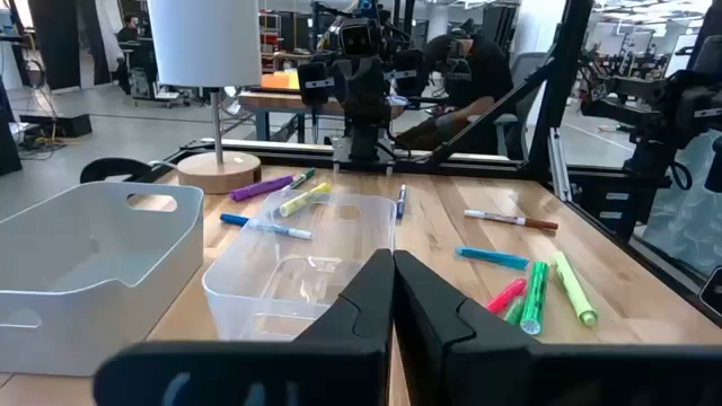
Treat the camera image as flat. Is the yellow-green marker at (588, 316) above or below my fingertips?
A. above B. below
B. below
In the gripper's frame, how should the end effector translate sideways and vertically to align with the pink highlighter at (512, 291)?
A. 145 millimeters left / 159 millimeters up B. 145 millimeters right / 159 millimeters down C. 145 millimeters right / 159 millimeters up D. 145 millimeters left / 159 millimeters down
B. 145 millimeters right / 159 millimeters down
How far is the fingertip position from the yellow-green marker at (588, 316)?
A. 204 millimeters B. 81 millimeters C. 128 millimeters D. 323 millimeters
D. 323 millimeters
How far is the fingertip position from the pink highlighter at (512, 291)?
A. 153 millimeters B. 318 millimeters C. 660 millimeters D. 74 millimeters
B. 318 millimeters
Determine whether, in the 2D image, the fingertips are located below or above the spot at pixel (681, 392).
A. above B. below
A. above
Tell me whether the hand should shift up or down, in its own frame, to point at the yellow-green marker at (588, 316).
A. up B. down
B. down
